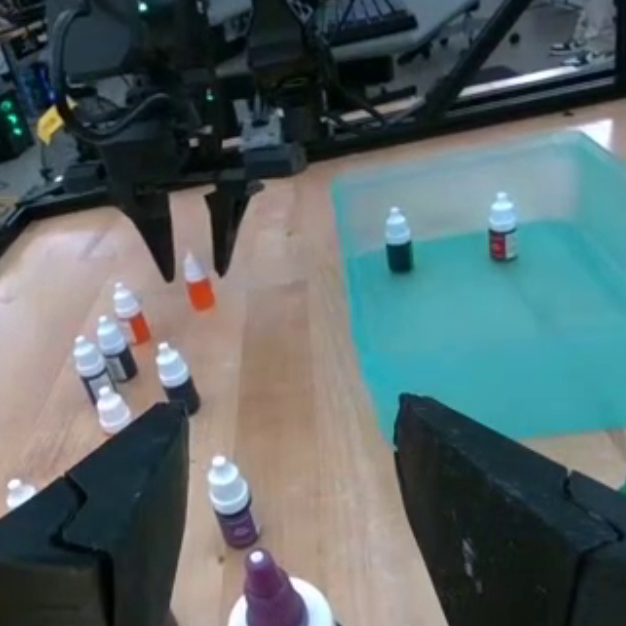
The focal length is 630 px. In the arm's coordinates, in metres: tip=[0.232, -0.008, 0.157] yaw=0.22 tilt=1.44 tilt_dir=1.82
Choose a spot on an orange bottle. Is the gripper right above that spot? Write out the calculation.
Orange bottle: at (194, 275)
Going straight down, the gripper lands: below the picture
Offset right in the picture ~ -0.069 m
Offset up in the picture ~ 0.363 m
Picture right, in the arm's axes = (cos(yaw), sin(yaw)) = (cos(0.22), sin(0.22)) = (0.976, 0.218)
Picture up, in the arm's axes = (-sin(yaw), cos(yaw)) = (-0.218, 0.976)
Move = offset right * picture right + offset up * picture up = -0.069 * (0.976, 0.218) + 0.363 * (-0.218, 0.976) = (-0.146, 0.339) m
Goal = tip + move = (0.232, -0.008) + (-0.146, 0.339) = (0.086, 0.331) m
Length of the move = sqrt((-0.146)**2 + 0.339**2) = 0.369 m
Lined up (within 0.02 m)? 0.369 >= 0.02, so no
